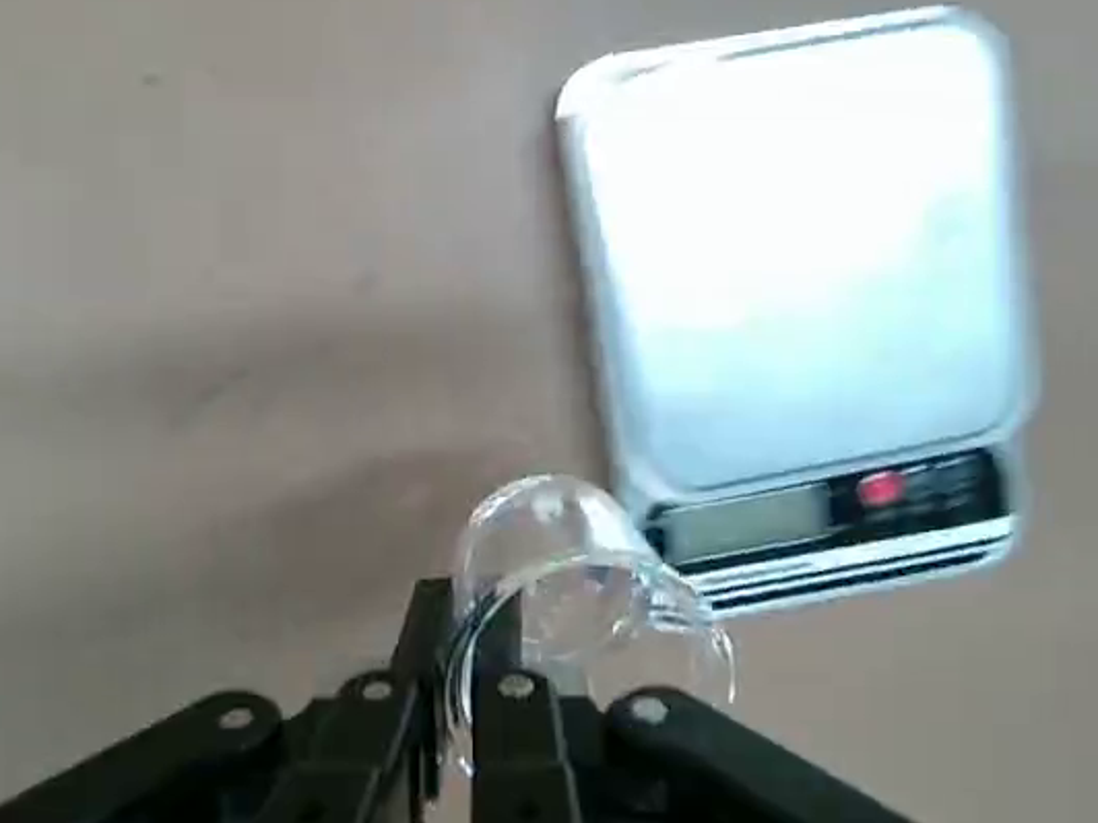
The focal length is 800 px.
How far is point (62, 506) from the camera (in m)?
0.289
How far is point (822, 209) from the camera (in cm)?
26.3
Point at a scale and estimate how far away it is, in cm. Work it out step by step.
Location: (799, 227)
Opposite edges: (772, 31), (856, 588)
Apparent span = sqrt((856 - 772)**2 + (588 - 31)**2) = 563 px
Physical span ~ 20.3 cm
Distance from the camera = focal length * physical span / apparent span = 800 * 20.3 / 563 = 28.8 cm
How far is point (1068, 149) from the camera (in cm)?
29.4
